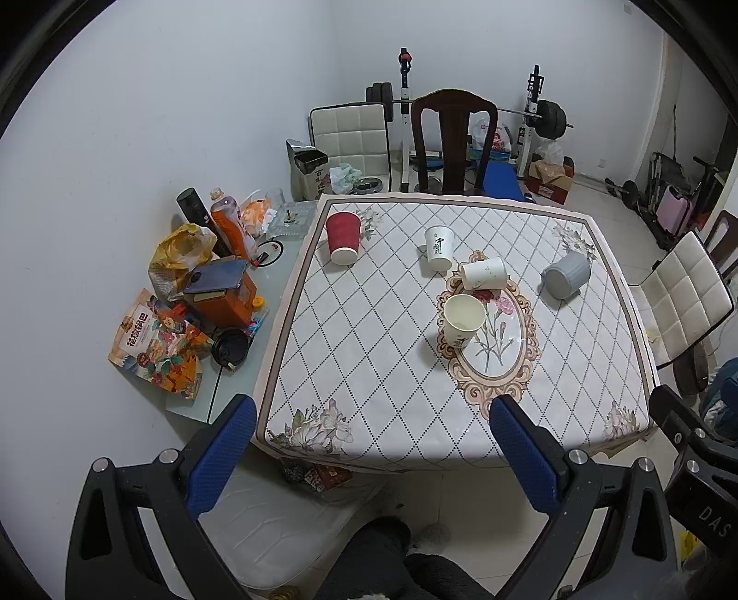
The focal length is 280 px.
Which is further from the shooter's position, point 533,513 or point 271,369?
point 533,513

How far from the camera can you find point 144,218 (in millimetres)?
444

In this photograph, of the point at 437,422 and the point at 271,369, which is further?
the point at 271,369

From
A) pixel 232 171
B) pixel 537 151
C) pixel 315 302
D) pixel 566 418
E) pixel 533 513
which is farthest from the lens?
pixel 537 151

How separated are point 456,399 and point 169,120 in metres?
0.876

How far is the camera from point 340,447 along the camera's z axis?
0.440m

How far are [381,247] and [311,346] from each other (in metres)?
0.298

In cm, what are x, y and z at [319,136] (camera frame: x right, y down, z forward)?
(-27.8, -94.8, 129.8)

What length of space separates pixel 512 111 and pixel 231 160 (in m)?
1.980

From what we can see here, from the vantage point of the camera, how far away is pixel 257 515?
18.70 inches

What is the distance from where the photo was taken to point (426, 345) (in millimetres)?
531

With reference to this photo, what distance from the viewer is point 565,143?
1829 mm

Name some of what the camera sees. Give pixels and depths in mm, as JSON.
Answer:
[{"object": "grey cup", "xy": [566, 275], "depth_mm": 498}, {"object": "white floral cup", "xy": [485, 273], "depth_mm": 543}, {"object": "snack bag", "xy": [154, 344], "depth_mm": 443}, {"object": "cream cup", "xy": [462, 319], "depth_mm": 459}, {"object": "red cup", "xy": [342, 237], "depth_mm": 626}, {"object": "orange box", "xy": [226, 300], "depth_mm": 510}]

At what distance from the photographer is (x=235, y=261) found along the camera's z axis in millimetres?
530

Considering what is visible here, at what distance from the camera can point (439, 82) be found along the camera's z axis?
5.374ft

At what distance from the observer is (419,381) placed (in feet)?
1.619

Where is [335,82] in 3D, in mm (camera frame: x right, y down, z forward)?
(-252, -1631, 1515)

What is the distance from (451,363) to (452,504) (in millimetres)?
787
